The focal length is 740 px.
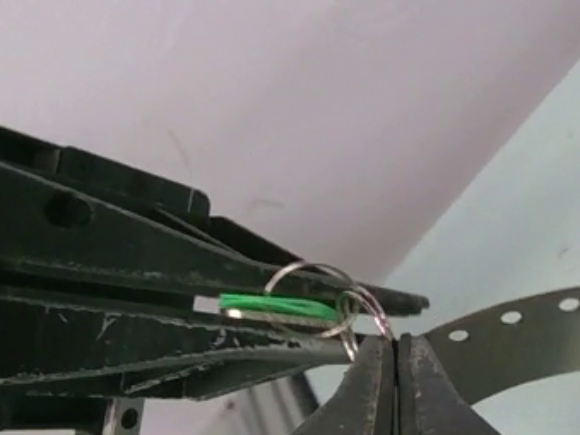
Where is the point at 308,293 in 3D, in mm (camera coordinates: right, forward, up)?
(5, 162, -17)

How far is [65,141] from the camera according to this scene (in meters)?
0.681

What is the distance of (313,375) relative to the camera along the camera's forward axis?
2.305ft

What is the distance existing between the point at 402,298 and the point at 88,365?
7.0 cm

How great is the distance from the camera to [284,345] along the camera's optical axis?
0.163 m

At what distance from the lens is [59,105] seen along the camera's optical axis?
2.195 feet

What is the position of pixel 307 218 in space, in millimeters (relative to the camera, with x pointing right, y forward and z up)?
(21, 750, -2)

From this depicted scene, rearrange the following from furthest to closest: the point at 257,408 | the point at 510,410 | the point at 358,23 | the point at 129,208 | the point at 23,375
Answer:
the point at 257,408
the point at 358,23
the point at 510,410
the point at 129,208
the point at 23,375

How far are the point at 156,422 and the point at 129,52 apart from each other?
0.383 metres

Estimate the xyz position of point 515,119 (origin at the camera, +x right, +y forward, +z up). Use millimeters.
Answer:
(240, 761, 104)

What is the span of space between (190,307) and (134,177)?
0.182 feet

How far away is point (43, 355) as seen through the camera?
6.30 inches

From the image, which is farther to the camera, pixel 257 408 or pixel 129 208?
pixel 257 408

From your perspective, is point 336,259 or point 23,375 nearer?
point 23,375

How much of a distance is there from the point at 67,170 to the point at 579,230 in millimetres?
435

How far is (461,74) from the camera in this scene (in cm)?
73.3

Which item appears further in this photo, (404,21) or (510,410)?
(404,21)

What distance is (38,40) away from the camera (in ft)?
2.129

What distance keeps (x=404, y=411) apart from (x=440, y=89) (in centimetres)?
66.4

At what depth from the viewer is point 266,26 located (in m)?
0.680

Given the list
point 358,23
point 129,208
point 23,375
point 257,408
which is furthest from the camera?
point 257,408

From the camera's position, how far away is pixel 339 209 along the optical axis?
0.754 metres

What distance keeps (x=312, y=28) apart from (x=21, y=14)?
24.0 centimetres
